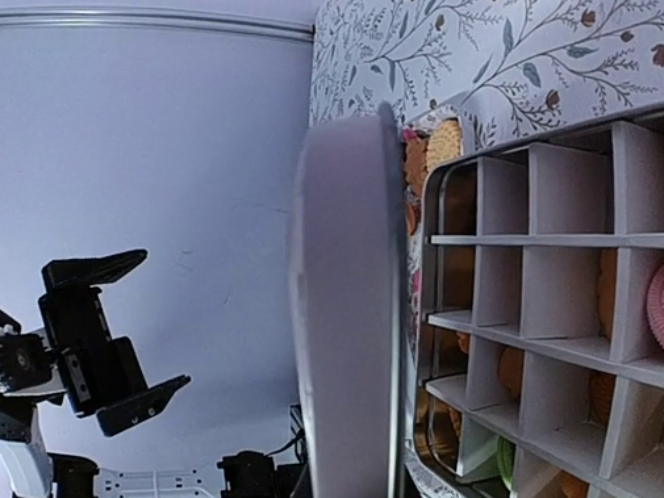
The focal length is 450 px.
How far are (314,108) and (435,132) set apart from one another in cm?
43.4

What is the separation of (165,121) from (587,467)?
2.627ft

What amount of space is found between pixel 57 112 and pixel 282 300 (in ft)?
1.818

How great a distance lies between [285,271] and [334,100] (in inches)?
13.44

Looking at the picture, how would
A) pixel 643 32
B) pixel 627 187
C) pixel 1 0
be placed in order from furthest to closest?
pixel 1 0 > pixel 643 32 > pixel 627 187

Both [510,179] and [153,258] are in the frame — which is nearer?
[510,179]

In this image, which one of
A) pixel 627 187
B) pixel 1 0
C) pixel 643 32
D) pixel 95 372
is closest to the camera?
pixel 627 187

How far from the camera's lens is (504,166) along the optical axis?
215mm

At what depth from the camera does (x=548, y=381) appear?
0.588ft

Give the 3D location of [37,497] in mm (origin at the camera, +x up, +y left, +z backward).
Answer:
(-332, 399, -449)

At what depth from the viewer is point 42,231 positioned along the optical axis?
2.257 feet

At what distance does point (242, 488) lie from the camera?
0.558 metres

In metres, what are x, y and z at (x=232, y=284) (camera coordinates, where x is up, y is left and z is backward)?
(-0.064, 0.182, -0.802)

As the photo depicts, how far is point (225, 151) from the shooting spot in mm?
793

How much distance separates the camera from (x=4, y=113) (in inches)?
25.75

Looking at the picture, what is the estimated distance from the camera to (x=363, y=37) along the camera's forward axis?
0.520 meters

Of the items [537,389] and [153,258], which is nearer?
[537,389]

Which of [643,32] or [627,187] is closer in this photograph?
[627,187]

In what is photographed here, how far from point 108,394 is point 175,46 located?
67.4cm

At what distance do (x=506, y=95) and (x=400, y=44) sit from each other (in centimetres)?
19.3

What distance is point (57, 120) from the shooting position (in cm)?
69.0

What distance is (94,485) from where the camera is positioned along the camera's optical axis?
0.507 meters

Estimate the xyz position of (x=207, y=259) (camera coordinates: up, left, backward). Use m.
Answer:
(-0.019, 0.225, -0.787)
